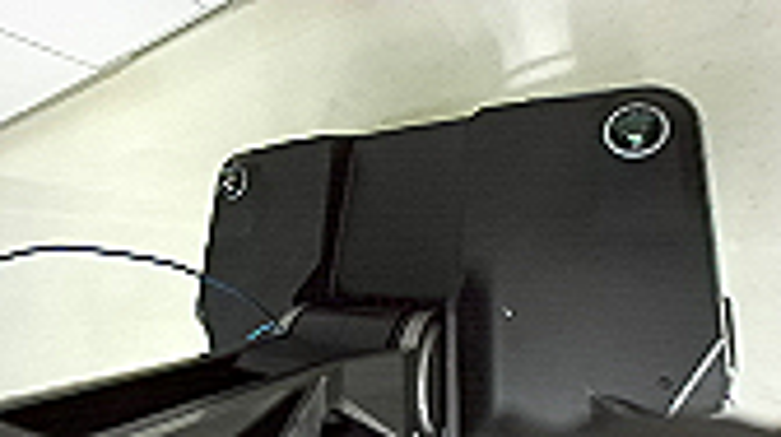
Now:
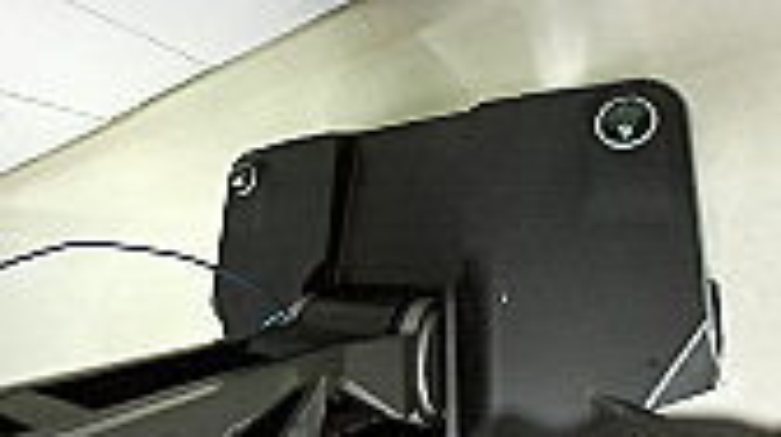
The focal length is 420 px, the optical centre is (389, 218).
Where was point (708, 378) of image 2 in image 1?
[721, 397]
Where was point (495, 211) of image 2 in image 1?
[498, 222]
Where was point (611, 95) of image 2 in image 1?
[621, 102]
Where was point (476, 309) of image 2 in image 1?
[479, 323]
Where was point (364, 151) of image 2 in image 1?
[362, 155]
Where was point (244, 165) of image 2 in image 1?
[234, 167]
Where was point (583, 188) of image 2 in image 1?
[591, 199]
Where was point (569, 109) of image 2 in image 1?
[578, 115]
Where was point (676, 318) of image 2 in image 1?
[689, 337]
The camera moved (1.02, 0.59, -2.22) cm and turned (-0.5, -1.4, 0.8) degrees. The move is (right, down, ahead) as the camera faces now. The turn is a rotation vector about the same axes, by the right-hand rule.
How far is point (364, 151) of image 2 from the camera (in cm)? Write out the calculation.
Same point in image 1: (362, 155)
Lens distortion: small
With the camera's turn undone = (362, 155) rotated by (0.5, 1.4, -0.8) degrees = (371, 152)
Shift in x = 371 - 364 = 7 px, too small to triangulate
Depth by eye: about 63.1 cm
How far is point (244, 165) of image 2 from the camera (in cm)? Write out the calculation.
Same point in image 1: (234, 167)
Lens distortion: small
With the camera's turn undone = (234, 167) rotated by (0.5, 1.4, -0.8) degrees = (245, 166)
Shift in x = 245 - 244 = 1 px, too small to triangulate
Depth by eye: about 67.8 cm
